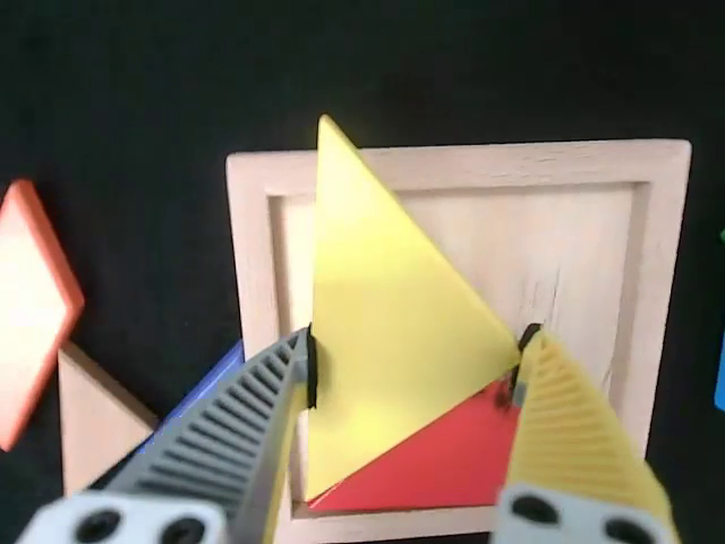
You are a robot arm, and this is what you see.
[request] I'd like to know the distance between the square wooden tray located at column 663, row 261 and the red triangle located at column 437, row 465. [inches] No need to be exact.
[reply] Approximately 3 inches.
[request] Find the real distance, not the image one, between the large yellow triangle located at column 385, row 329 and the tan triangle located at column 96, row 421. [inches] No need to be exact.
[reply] Approximately 3 inches.
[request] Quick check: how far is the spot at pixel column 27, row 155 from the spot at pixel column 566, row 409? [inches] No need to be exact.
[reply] Approximately 5 inches.
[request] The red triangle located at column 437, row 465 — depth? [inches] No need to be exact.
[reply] Approximately 6 inches.
